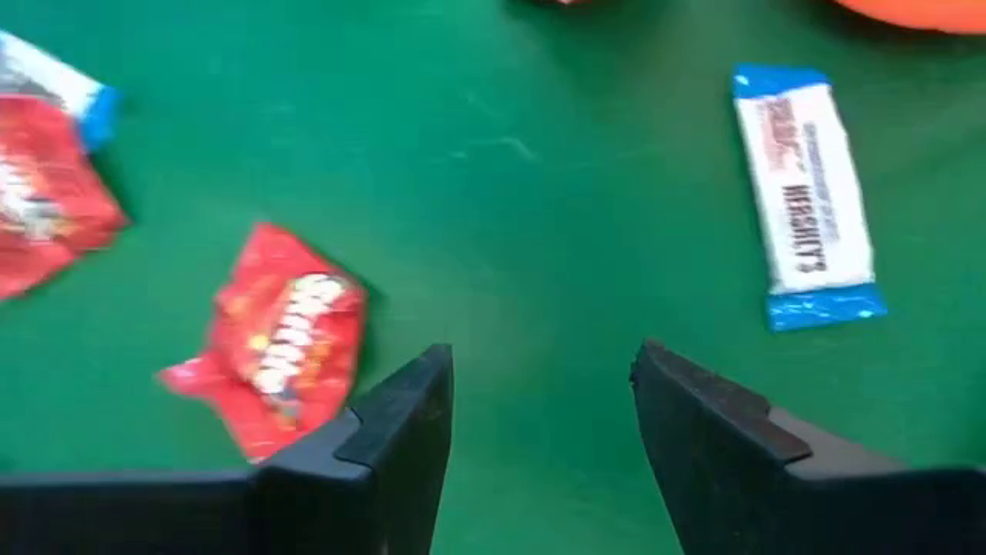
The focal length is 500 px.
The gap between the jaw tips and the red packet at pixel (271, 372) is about 12 cm.
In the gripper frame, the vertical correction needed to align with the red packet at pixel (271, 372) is 4 cm down.
